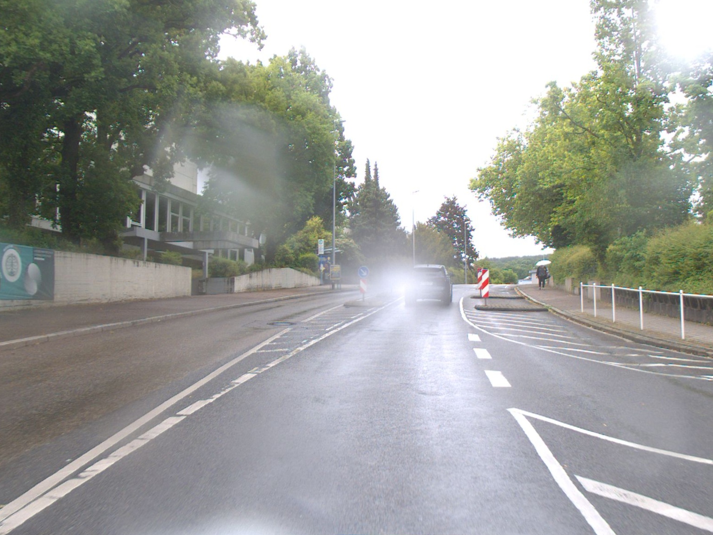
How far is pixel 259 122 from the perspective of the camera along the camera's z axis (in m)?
29.6

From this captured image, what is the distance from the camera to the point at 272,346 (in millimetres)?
14218

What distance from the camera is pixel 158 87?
21.5 m

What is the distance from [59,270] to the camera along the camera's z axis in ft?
74.2

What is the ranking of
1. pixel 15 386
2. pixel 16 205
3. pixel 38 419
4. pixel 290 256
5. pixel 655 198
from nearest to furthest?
pixel 38 419 → pixel 15 386 → pixel 16 205 → pixel 655 198 → pixel 290 256

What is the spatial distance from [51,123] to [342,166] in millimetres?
28982

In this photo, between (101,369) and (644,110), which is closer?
(101,369)

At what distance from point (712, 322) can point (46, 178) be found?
1918cm

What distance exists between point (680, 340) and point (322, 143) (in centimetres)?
2945

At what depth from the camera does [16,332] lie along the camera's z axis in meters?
15.0

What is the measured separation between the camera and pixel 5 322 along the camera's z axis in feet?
58.5

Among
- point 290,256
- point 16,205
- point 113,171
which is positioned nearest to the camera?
point 16,205

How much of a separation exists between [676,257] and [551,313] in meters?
5.59

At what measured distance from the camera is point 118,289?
26212 millimetres

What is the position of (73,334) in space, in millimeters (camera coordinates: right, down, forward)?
(-5451, 1223, 14516)

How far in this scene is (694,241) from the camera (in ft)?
68.0

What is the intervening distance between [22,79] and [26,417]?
486 inches

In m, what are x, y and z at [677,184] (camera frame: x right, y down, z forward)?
(12.01, -2.98, 27.75)

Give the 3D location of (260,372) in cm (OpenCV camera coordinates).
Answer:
(-137, 143, 1075)

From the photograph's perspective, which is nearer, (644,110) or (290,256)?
(644,110)

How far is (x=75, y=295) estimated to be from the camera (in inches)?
923

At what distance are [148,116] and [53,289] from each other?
31.7 feet

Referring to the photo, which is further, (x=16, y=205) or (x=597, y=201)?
(x=597, y=201)
